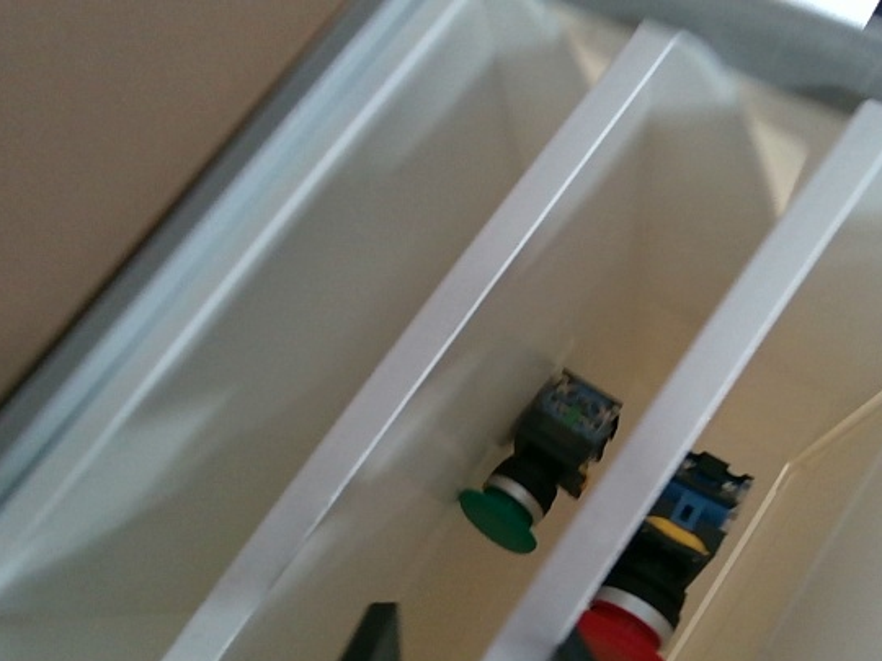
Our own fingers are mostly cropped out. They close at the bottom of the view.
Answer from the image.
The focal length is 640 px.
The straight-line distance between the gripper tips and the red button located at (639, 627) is 6 centimeters.
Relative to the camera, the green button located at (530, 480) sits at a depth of 27 centimeters.
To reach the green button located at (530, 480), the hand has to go right.
